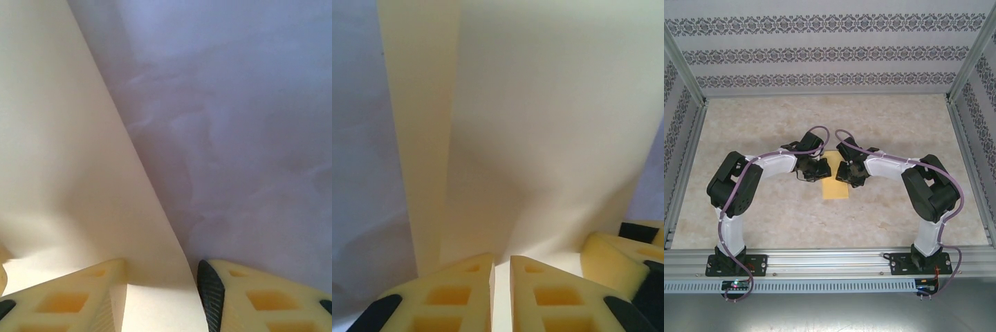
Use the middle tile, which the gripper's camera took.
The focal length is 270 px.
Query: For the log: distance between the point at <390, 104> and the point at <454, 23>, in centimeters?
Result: Around 2.7 cm.
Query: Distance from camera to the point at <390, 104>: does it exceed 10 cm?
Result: No.
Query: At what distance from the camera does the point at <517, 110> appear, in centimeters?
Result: Around 8.3 cm.
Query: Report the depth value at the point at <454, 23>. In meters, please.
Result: Around 0.068 m.
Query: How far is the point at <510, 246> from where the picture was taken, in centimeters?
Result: Around 9.9 cm.
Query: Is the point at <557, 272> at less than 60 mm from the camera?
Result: No.
